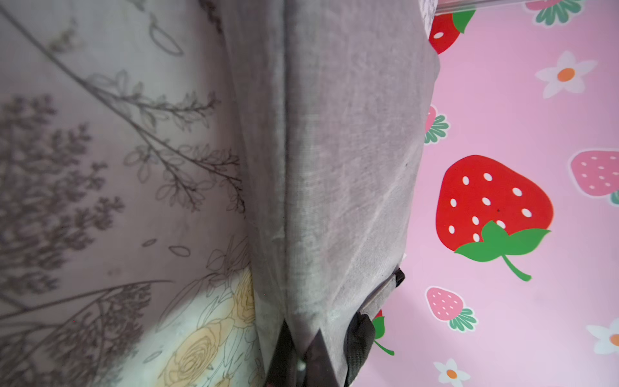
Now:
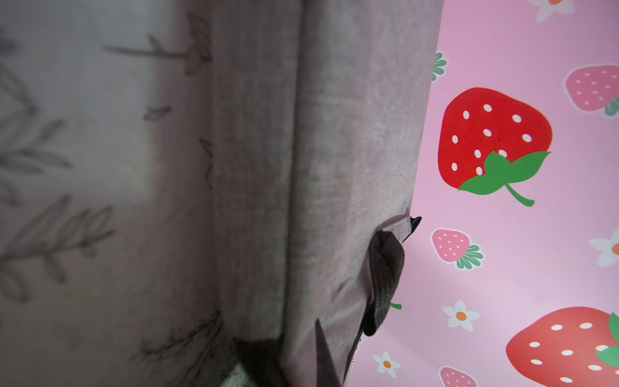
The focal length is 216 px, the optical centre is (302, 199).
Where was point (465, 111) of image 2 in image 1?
[465, 177]
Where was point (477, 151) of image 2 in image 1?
[475, 218]
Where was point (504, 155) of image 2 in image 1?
[502, 226]
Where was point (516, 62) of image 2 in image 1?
[519, 135]
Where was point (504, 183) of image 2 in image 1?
[500, 254]
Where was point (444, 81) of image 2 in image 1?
[445, 143]
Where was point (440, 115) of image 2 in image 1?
[440, 176]
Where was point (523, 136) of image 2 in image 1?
[523, 211]
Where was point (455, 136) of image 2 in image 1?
[453, 200]
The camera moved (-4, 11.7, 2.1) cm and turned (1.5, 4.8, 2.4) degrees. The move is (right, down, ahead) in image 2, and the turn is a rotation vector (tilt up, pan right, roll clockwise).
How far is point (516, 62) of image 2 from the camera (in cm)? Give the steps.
In image 1: (519, 135)
Lens distortion: small, but non-square pixels can throw off triangulation
Depth by eye ≈ 37.6 cm
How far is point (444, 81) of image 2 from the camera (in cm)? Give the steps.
In image 1: (445, 143)
Lens distortion: small, but non-square pixels can throw off triangulation
Depth by eye ≈ 42.7 cm
